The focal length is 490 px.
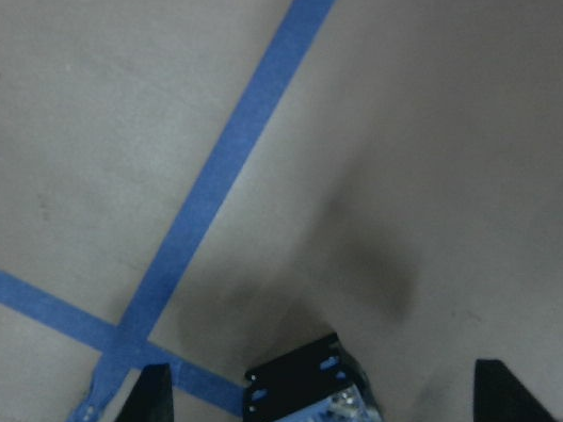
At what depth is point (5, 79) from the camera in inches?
5.30

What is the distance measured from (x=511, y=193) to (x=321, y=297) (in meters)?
0.066

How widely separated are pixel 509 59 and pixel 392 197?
51 millimetres

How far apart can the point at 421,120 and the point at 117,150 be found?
0.088 m

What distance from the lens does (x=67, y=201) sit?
144 mm

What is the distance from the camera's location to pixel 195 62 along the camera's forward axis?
136mm

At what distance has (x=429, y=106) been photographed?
142mm

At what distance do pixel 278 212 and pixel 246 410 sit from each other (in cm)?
5.8

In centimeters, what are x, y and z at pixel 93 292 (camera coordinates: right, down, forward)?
(-5.7, 2.5, 15.1)

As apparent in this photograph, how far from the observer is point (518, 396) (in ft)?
0.400

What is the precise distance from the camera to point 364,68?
0.138 meters

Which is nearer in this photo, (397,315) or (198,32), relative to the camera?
(198,32)

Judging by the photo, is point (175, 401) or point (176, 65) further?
point (175, 401)

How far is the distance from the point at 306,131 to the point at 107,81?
0.188 feet

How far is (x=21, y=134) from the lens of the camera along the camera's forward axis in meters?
0.138

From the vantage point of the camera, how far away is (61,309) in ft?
0.499

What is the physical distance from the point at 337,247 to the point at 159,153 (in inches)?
2.36

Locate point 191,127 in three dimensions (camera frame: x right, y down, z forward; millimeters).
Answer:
(-26, -24, 140)

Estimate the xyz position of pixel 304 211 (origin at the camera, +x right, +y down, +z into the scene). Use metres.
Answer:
(0.007, 0.000, 0.148)

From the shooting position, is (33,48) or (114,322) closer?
(33,48)

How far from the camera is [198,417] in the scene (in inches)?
6.45
